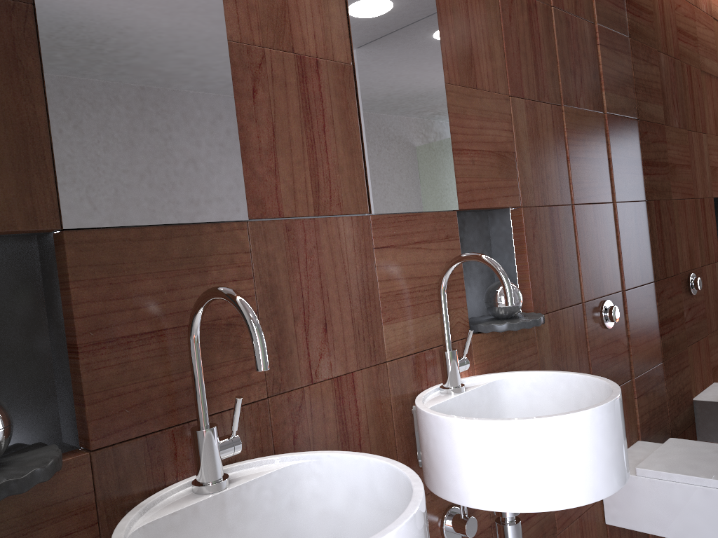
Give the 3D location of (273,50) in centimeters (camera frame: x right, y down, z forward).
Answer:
(-16, -41, 117)

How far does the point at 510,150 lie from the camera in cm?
175

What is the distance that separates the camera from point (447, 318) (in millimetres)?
1400

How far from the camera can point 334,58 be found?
1282mm

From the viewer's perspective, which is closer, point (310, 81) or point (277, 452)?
point (277, 452)

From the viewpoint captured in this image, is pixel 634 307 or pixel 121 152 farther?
pixel 634 307

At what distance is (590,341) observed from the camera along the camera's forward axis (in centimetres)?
201

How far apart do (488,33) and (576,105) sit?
0.51 meters

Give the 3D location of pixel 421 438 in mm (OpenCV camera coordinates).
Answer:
(127, 348, 1271)

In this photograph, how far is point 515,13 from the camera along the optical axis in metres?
1.82

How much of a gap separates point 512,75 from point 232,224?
1.08 meters

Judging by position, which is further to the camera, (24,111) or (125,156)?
(125,156)

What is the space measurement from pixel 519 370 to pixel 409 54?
2.88 ft

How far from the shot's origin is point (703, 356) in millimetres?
2334

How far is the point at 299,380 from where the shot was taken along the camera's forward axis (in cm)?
116

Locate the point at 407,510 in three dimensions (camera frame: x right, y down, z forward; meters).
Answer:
(0.06, 0.30, 0.77)

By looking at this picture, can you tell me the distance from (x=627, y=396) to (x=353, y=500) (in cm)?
152

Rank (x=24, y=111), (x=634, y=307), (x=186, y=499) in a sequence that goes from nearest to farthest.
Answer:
(x=24, y=111) < (x=186, y=499) < (x=634, y=307)

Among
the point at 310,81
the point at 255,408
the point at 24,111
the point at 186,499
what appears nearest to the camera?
the point at 24,111

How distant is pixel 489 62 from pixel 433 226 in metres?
0.55

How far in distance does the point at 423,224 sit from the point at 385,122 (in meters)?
0.25

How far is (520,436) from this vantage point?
1096 mm

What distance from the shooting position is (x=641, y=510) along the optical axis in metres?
1.92
